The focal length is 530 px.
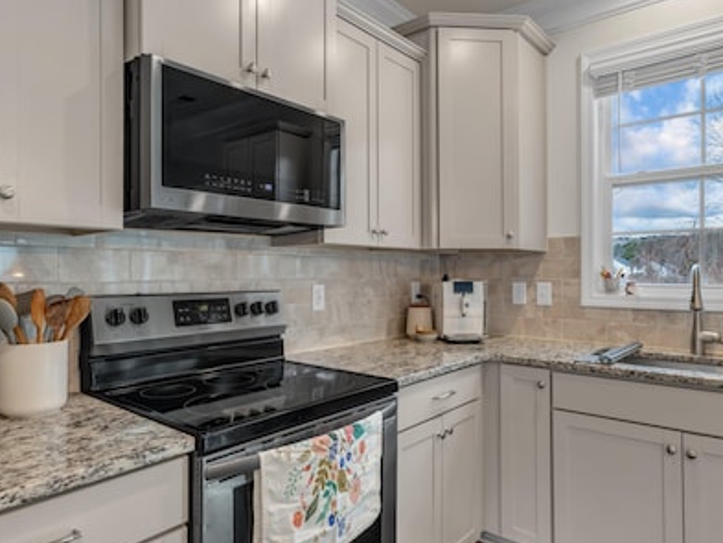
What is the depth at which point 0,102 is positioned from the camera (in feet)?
4.03

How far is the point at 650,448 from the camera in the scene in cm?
198

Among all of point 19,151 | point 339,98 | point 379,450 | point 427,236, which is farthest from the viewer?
point 427,236

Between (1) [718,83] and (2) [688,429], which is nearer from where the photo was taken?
(2) [688,429]

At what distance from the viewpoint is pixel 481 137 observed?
2613mm

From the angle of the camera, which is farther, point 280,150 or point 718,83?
point 718,83

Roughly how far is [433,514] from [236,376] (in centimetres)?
93

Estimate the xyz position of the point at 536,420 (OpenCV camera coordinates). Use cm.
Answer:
(73, 63, 225)

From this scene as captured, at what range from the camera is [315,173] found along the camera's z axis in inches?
72.6

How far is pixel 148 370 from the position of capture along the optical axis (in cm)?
171

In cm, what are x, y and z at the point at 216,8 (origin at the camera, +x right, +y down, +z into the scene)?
(-44, -79, 160)

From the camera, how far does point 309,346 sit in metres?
2.37

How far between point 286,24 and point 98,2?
0.61 m

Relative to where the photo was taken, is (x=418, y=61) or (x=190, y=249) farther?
(x=418, y=61)

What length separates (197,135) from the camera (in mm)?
1497

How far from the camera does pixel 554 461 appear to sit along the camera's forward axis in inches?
86.8

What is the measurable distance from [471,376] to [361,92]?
1.31m

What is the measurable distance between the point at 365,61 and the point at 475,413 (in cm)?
159

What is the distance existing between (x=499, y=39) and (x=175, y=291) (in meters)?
1.93

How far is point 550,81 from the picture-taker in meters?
2.86

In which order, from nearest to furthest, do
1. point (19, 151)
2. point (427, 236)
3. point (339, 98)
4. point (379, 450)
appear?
point (19, 151), point (379, 450), point (339, 98), point (427, 236)

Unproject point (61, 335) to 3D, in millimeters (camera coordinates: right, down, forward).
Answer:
(-804, 172, 1418)

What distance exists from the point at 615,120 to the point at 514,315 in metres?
1.12
